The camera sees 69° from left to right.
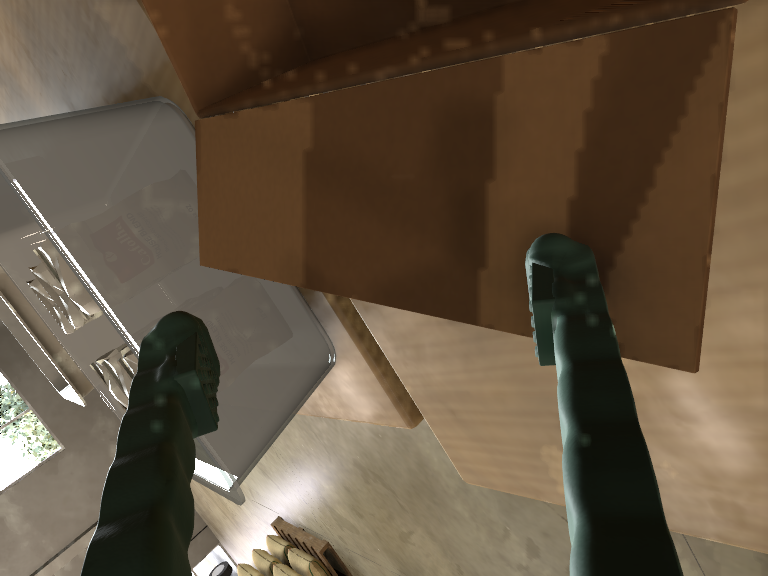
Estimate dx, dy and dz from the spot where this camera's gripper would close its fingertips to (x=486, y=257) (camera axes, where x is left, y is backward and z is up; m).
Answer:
(-0.040, -0.018, 0.017)

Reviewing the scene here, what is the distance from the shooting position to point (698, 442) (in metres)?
0.349

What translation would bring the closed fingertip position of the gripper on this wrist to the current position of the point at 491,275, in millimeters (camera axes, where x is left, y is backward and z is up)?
(-41, -17, 11)

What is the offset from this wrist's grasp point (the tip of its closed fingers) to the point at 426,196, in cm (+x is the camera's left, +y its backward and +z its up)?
(-2.1, -3.6, 4.0)

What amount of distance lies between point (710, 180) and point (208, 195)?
277mm

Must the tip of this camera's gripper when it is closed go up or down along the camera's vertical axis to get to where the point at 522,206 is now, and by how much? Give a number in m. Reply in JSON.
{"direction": "up", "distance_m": 0.032}

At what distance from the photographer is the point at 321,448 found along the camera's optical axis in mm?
3929

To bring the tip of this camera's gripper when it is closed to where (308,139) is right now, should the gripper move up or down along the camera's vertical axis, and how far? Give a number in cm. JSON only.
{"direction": "up", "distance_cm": 7.5}

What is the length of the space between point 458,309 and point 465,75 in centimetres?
8.1

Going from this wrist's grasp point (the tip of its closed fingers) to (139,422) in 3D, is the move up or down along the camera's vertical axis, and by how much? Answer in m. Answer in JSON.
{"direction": "down", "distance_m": 0.023}

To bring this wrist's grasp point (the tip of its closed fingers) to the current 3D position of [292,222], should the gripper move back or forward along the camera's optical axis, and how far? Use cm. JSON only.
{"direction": "forward", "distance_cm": 10.3}

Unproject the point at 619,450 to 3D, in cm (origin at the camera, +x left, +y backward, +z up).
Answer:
(-3.4, -8.2, -2.4)

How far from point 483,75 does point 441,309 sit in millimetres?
83

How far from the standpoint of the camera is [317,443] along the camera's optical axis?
3.928 metres

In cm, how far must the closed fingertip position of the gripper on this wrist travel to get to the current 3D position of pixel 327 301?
41.7

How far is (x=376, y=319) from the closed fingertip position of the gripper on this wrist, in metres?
0.365

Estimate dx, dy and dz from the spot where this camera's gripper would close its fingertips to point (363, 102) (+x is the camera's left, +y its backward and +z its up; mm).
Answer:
(4, -57, 82)

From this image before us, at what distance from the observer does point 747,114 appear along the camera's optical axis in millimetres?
234

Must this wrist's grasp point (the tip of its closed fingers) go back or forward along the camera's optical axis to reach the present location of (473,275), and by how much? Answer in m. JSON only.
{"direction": "forward", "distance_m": 0.023}

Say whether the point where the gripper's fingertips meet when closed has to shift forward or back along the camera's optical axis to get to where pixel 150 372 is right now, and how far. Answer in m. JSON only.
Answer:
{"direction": "back", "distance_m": 0.030}
